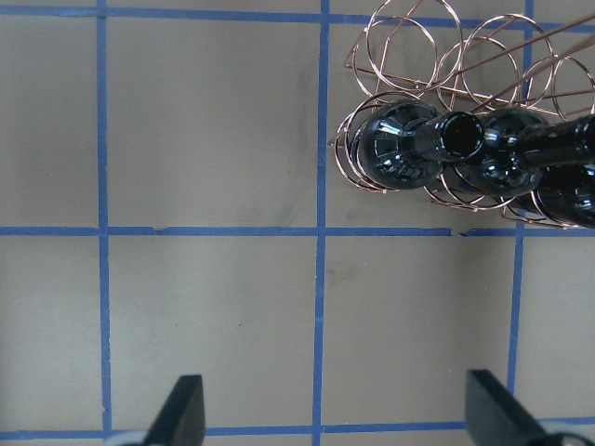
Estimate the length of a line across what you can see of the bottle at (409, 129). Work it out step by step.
Real size ≈ 6.4 cm
Edge pixels: (394, 103), (436, 174)
Size in the image = sqrt((436 - 394)^2 + (174 - 103)^2) = 82 px
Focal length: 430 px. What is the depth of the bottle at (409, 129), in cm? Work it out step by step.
Depth = focal length * real size / size in the image = 430 * 6.4 / 82 = 33.6 cm
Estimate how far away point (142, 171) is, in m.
0.478
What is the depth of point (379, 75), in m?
0.468
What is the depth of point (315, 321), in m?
0.504
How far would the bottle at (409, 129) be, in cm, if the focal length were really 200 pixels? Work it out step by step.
Depth = focal length * real size / size in the image = 200 * 6.4 / 82 = 15.6 cm
